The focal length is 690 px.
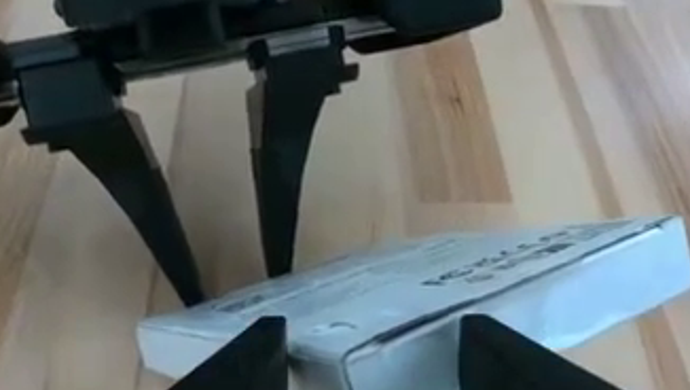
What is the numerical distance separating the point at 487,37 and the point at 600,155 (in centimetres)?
8.5

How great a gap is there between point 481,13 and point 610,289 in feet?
0.328

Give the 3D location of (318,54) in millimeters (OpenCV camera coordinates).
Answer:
(-8, -40, 196)

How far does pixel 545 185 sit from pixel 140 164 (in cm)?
15.9

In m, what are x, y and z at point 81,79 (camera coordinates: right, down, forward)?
(-0.071, -0.031, 0.184)

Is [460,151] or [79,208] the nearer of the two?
[79,208]

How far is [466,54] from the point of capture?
1.066 feet

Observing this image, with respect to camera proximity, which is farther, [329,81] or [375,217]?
[375,217]

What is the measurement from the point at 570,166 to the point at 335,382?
20.5 centimetres

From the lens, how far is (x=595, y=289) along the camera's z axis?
0.411 feet

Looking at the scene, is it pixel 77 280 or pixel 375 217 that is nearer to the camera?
pixel 77 280

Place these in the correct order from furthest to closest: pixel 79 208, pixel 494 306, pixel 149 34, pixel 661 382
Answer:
pixel 79 208 > pixel 661 382 > pixel 149 34 > pixel 494 306

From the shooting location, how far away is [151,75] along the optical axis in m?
0.198

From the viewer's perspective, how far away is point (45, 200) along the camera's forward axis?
247 mm

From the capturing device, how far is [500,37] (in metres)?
0.336

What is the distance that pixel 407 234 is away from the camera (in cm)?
25.1

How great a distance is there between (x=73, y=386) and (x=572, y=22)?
28.3 centimetres

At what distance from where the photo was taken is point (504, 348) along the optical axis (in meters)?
0.090

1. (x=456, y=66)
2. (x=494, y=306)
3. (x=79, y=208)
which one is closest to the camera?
(x=494, y=306)

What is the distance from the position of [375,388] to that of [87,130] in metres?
0.121

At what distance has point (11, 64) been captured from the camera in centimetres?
18.5

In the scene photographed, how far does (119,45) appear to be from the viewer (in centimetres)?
18.8

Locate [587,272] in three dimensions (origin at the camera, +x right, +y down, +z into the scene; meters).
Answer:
(0.043, 0.014, 0.125)
